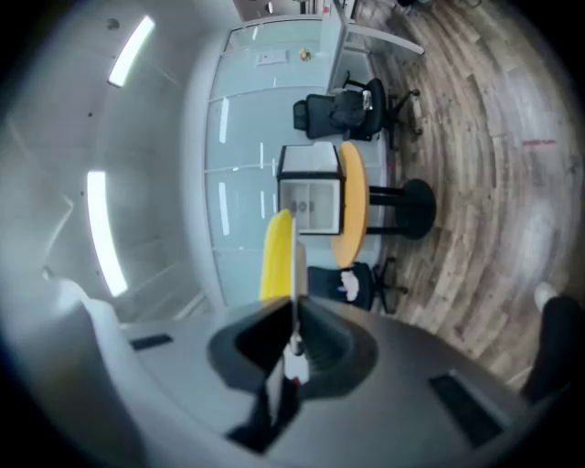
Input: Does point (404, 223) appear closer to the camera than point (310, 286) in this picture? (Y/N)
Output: Y
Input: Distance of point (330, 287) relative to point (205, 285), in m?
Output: 1.94 metres
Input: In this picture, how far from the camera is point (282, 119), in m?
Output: 1.34 metres
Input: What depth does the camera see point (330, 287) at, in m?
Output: 1.55 metres
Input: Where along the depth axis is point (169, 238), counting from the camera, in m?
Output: 1.71 metres
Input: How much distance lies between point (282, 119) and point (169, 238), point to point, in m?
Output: 2.32 metres
